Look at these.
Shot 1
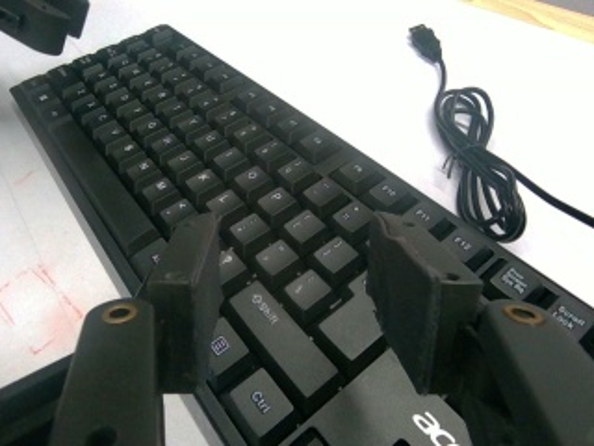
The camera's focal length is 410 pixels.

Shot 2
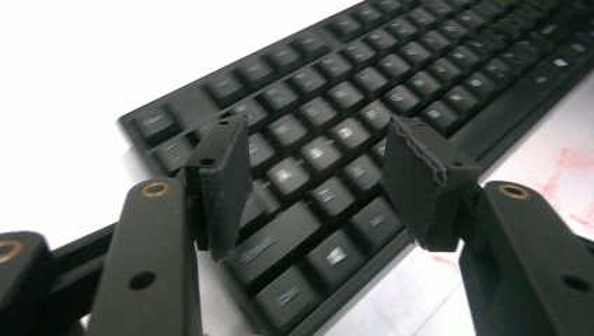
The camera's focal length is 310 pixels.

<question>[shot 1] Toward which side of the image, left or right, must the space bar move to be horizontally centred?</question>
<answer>right</answer>
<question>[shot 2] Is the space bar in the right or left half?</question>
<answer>right</answer>
